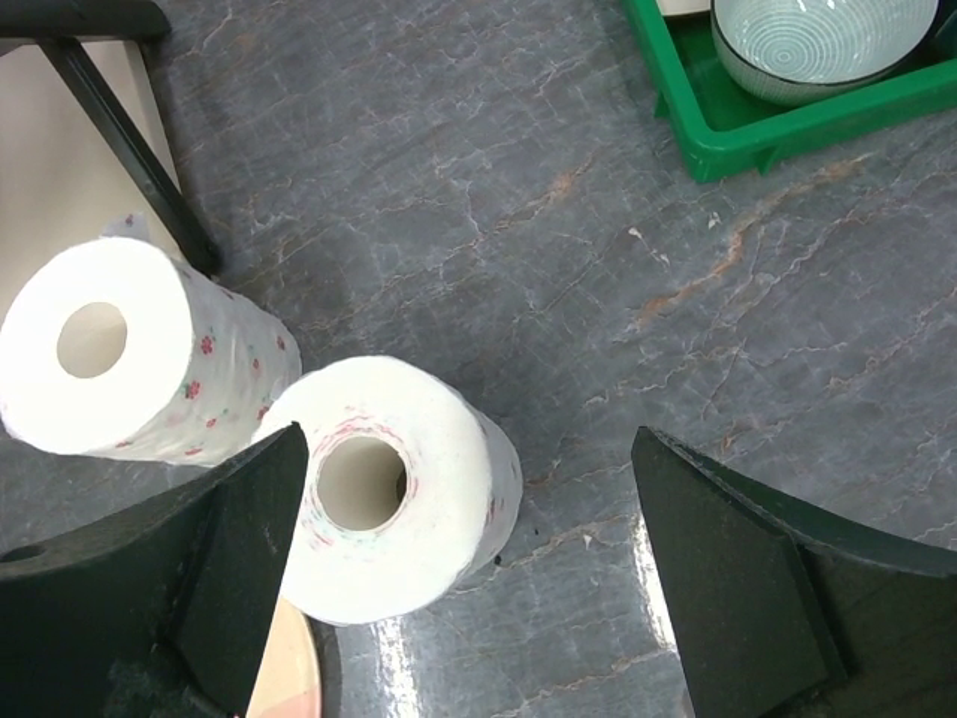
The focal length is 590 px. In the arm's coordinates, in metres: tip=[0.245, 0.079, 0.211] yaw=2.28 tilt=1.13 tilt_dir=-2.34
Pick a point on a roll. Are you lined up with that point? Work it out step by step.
Roll: at (413, 482)
Spot straight below the gripper: (542, 479)
Offset right in the image ≈ -0.041 m
Offset up in the image ≈ -0.005 m
Image right, in the arm's axes = (cos(yaw), sin(yaw)) = (cos(2.28), sin(2.28)) = (-0.651, 0.759)
Image up, in the arm's axes = (-sin(yaw), cos(yaw)) = (-0.759, -0.651)
Move = offset right * image right + offset up * image up = -0.041 * (-0.651, 0.759) + (-0.005) * (-0.759, -0.651) = (0.030, -0.028) m
Goal = tip + move = (0.245, 0.079) + (0.030, -0.028) = (0.275, 0.051) m
Length of the move = sqrt(0.030^2 + (-0.028)^2) = 0.041 m
Lined up (within 0.02 m)? 0.041 >= 0.02, so no
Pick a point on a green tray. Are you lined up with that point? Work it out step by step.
Green tray: at (728, 133)
Spot straight below the gripper: (542, 479)
Offset right in the image ≈ 0.110 m
Offset up in the image ≈ 0.171 m
Image right, in the arm's axes = (cos(yaw), sin(yaw)) = (cos(2.28), sin(2.28)) = (-0.651, 0.759)
Image up, in the arm's axes = (-sin(yaw), cos(yaw)) = (-0.759, -0.651)
Move = offset right * image right + offset up * image up = 0.110 * (-0.651, 0.759) + 0.171 * (-0.759, -0.651) = (-0.201, -0.028) m
Goal = tip + move = (0.245, 0.079) + (-0.201, -0.028) = (0.044, 0.051) m
Length of the move = sqrt((-0.201)^2 + (-0.028)^2) = 0.203 m
Lined up (within 0.02 m)? 0.203 >= 0.02, so no
